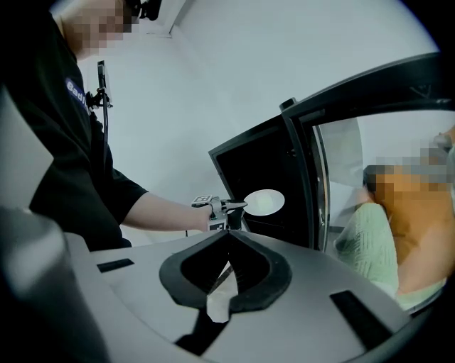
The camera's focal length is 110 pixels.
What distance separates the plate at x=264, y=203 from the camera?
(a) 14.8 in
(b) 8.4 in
(a)
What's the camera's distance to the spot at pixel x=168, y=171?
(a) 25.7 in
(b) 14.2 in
(a)
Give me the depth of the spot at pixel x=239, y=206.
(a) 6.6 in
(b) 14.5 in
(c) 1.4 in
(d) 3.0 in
(b)
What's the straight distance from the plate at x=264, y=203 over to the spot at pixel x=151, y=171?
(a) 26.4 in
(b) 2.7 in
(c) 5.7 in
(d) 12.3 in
(a)
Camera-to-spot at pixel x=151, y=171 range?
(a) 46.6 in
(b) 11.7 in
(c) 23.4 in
(c)
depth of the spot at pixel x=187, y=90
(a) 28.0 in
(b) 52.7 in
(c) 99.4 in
(a)
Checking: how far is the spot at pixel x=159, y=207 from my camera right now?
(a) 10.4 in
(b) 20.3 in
(a)
